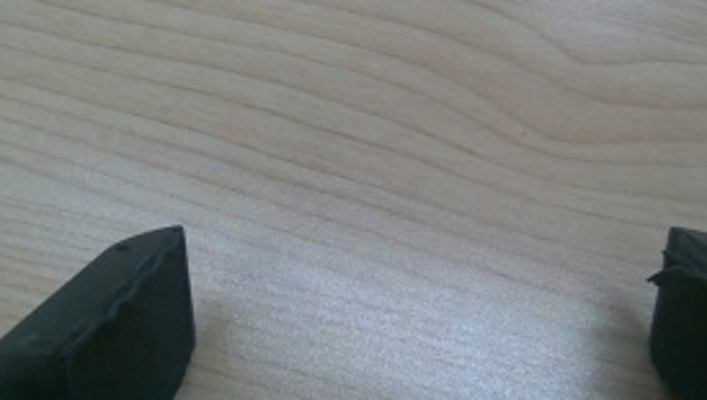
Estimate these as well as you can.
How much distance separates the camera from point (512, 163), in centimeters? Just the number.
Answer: 12.0
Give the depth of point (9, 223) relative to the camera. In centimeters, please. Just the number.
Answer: 11.6
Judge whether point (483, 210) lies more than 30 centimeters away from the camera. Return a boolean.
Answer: False
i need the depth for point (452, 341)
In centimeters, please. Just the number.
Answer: 10.1
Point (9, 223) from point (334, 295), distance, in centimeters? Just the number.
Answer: 6.9
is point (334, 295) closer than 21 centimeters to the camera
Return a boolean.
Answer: True
